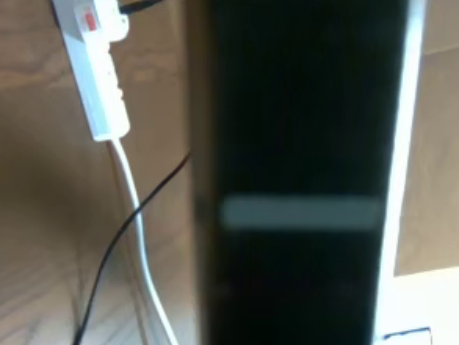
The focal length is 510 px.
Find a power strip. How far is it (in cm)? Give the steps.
Pixel: (91, 18)
Edge pixels: (67, 48), (127, 29)
Size in the image = √((127 − 67)² + (48 − 29)²) = 63 px
True size ≈ 6.5 cm
Depth = focal length × true size / size in the image = 510 × 6.5 / 63 = 52.6 cm
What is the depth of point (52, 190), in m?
0.459
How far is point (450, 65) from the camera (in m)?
0.903
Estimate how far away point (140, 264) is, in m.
0.608
